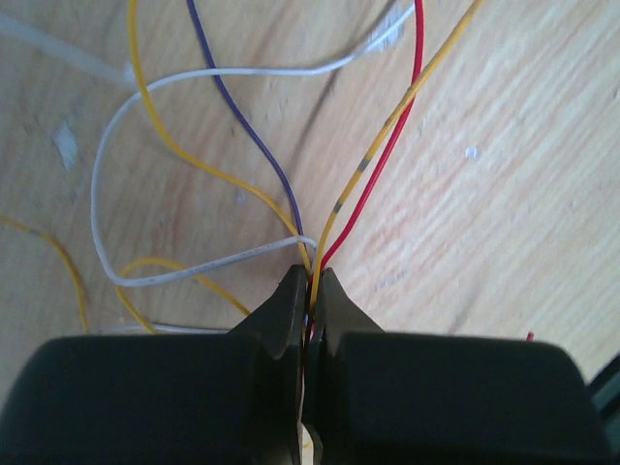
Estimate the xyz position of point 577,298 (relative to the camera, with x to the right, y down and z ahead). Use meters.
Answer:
(0.116, 0.028, 0.164)

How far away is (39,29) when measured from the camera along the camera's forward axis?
120 millimetres

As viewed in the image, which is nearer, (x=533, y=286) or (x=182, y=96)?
(x=182, y=96)

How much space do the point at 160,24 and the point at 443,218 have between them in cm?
12.0

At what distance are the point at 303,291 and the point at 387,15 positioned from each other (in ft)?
0.300

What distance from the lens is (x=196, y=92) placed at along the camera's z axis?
0.128m

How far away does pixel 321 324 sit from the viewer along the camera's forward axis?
0.289 ft

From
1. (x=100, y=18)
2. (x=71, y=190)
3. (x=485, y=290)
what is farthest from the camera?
(x=485, y=290)

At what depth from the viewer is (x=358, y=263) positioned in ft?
0.504

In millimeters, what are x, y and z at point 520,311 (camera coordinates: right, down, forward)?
(92, 34, 165)

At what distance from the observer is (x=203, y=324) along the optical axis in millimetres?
162

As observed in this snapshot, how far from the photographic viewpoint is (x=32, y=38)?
120 mm

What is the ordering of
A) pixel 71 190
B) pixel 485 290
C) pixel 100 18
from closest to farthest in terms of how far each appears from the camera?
pixel 100 18 → pixel 71 190 → pixel 485 290

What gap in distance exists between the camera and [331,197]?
143mm

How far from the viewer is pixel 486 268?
0.513 ft

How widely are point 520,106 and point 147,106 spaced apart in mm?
130

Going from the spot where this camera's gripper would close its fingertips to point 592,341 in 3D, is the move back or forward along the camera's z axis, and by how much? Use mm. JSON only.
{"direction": "forward", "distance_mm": 23}

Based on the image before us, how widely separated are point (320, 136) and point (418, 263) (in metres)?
0.065

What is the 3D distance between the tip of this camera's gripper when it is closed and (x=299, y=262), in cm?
0.7

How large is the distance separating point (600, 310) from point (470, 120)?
10.8 centimetres

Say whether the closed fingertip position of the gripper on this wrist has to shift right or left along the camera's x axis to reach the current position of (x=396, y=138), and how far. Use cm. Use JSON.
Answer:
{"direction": "right", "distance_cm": 3.7}

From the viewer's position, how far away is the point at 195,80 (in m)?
0.126

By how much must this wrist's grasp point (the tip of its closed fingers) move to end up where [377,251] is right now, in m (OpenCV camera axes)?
(0.033, -0.011, 0.002)

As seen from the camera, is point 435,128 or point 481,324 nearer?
point 435,128

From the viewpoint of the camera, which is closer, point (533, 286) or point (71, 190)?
point (71, 190)

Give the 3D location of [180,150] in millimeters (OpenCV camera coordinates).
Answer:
(-46, -30, 135)

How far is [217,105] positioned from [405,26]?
0.220 feet
